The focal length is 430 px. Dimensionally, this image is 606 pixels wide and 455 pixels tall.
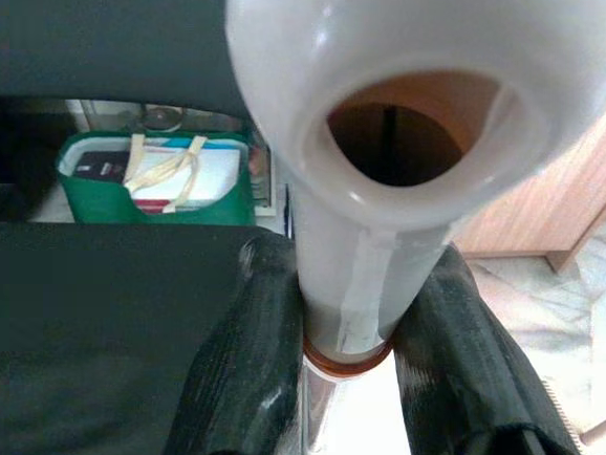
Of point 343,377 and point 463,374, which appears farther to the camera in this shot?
point 343,377

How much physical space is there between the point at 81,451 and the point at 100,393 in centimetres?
4.7

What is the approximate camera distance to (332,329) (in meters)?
0.08

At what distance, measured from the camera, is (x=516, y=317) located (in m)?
0.95

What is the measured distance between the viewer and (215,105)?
388mm

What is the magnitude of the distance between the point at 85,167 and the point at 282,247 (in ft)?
2.96

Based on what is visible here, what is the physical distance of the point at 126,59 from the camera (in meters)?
0.37

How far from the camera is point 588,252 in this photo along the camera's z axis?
43.13 inches

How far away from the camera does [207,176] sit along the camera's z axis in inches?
33.92

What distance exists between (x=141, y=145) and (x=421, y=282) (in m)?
0.92

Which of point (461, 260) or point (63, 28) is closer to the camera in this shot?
point (461, 260)

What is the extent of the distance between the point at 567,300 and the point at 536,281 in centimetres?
7.8

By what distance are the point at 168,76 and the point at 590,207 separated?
0.89 m

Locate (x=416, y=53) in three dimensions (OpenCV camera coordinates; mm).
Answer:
(13, -20, 49)

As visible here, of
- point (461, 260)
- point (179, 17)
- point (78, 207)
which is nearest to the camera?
point (461, 260)

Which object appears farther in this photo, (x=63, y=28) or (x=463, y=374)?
(x=63, y=28)

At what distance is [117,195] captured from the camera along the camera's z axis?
81.0cm

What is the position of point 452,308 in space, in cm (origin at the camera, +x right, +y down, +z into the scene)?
(2.3, 1.3, 6.6)

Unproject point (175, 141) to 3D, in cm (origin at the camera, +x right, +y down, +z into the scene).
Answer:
(-27.1, -18.4, 92.2)

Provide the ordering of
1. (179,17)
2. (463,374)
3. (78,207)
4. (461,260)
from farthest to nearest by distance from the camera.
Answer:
(78,207) > (179,17) > (461,260) > (463,374)

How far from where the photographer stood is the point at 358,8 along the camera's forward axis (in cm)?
4.6

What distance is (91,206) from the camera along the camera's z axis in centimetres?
81.6

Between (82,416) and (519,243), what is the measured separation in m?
0.90
